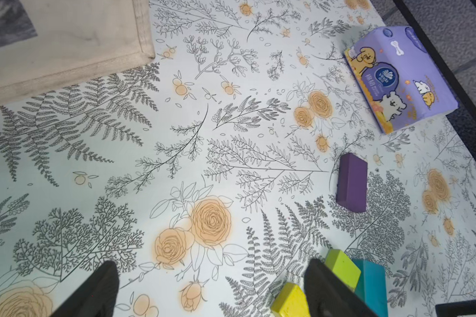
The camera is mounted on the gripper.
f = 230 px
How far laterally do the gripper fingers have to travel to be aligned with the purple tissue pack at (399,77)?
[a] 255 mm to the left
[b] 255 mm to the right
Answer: b
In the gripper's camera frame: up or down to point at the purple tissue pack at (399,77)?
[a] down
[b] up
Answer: b
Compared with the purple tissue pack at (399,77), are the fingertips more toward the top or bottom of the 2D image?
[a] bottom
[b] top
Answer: a
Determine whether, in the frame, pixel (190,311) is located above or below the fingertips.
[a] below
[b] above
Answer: a
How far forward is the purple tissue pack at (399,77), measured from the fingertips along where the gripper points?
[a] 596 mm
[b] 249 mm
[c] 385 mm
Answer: b
